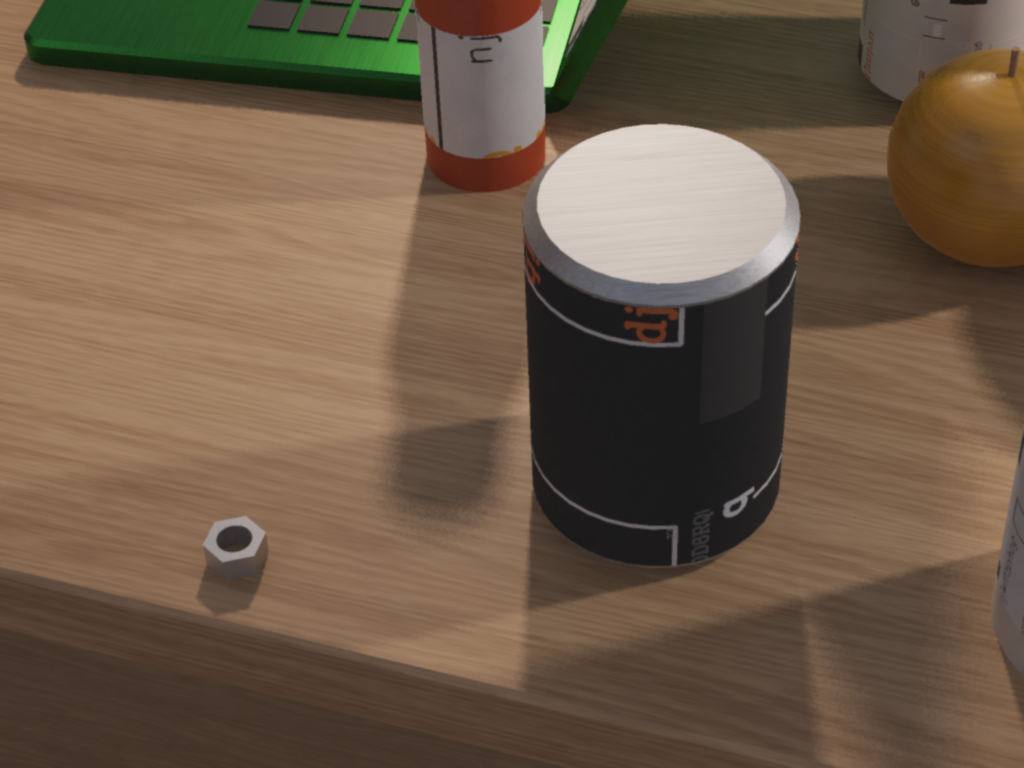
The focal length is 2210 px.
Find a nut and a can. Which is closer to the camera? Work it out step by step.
Nut: pixel (231, 537), depth ≈ 64.8 cm
Can: pixel (658, 342), depth ≈ 57.2 cm
Compare the depths: 57.2 < 64.8
Closer: can
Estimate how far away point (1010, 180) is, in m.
0.682
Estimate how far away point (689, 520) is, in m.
0.621
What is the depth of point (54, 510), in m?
0.663
